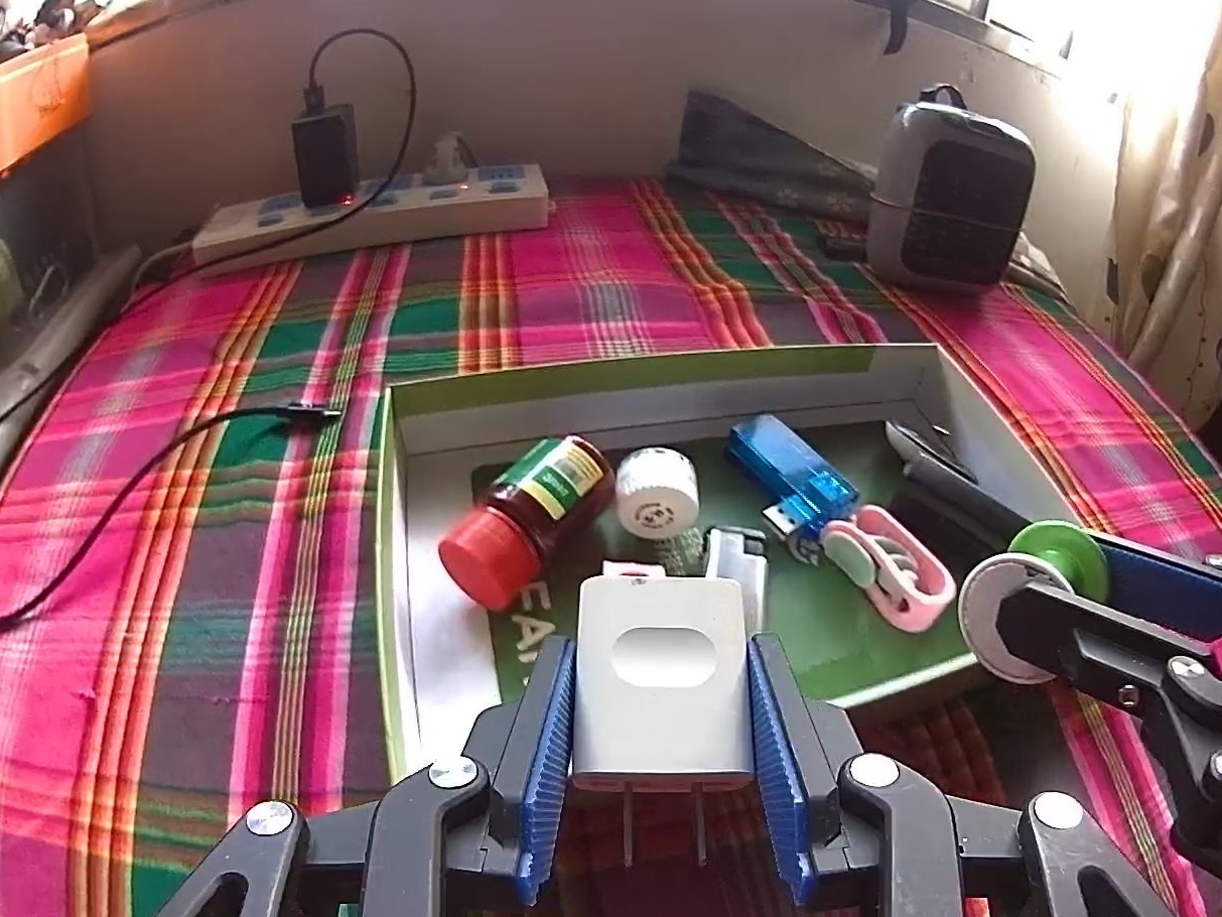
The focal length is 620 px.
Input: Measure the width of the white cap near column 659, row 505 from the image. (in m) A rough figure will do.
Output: Close to 0.03 m.
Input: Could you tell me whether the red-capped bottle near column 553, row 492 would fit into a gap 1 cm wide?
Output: no
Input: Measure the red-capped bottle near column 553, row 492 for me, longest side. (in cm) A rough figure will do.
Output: Around 6 cm long.
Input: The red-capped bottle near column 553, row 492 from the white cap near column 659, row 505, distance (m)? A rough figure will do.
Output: That's roughly 0.04 m.
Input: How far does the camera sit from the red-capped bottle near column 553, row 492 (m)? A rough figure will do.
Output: About 0.18 m from the camera.
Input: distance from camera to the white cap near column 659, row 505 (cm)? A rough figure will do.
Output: Roughly 20 cm from the viewpoint.
